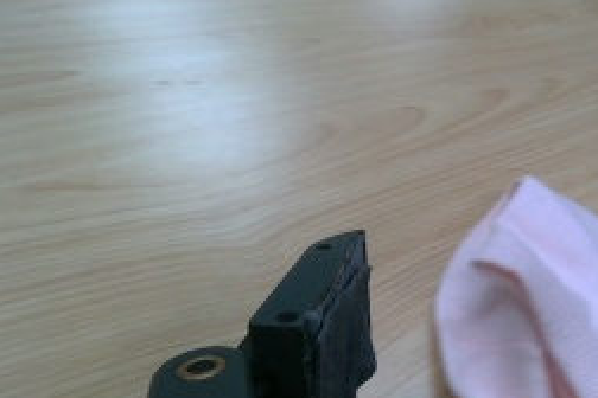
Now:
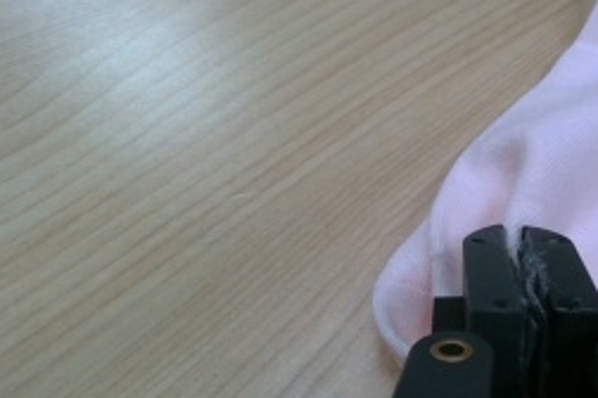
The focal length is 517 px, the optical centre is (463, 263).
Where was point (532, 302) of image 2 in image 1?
on the gripper
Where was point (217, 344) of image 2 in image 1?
out of view
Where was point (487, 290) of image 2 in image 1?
on the gripper
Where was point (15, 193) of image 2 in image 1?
out of view
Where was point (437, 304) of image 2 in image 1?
on the gripper
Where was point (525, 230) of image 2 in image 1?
on the gripper
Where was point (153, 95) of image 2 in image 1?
out of view
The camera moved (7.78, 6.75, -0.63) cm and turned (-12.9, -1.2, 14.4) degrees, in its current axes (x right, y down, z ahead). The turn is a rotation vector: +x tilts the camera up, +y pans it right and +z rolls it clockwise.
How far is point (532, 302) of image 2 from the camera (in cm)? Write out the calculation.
In image 1: it moves with the camera, so can't triangulate
Depth by eye ≈ 8.6 cm
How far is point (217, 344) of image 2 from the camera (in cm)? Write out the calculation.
In image 1: out of view, so can't triangulate
Depth by eye ≈ 10.9 cm
